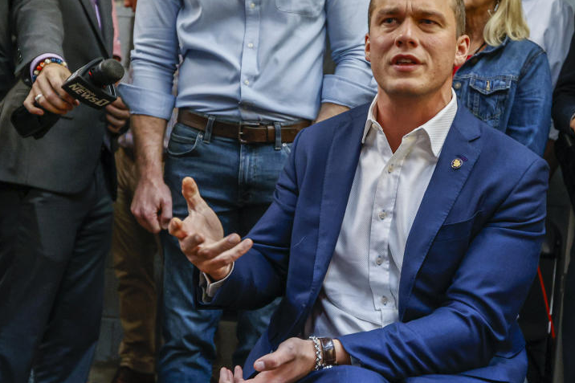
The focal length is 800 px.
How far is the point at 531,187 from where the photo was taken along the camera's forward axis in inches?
70.6

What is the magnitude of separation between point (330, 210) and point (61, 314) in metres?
1.40

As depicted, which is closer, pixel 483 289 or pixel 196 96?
pixel 483 289

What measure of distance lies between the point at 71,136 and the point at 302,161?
1078 mm

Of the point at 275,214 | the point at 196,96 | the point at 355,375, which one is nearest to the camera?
the point at 355,375

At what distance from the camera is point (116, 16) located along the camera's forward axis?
3797mm

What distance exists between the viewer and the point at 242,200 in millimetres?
2451

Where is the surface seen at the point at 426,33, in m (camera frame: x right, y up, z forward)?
(0.34, 0.39, 1.94)

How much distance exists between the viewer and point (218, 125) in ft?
8.10

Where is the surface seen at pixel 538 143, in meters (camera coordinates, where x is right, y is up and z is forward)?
(0.79, 0.15, 2.49)

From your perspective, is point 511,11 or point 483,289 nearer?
point 483,289

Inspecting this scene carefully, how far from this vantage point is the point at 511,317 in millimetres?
1715

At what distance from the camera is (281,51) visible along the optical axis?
2.51 m

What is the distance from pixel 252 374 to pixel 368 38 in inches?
35.2

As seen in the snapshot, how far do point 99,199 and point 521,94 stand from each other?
1508mm

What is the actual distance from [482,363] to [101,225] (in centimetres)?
165

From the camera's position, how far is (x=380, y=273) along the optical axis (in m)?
1.81

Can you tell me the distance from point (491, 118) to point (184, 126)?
38.6 inches

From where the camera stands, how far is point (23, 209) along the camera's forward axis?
8.70 feet

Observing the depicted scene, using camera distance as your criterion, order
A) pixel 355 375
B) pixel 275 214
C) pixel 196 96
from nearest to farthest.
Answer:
1. pixel 355 375
2. pixel 275 214
3. pixel 196 96

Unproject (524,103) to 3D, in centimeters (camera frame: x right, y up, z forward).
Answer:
(76, 28, 254)

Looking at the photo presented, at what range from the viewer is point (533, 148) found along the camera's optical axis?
247 cm

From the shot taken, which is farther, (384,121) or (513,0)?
(513,0)
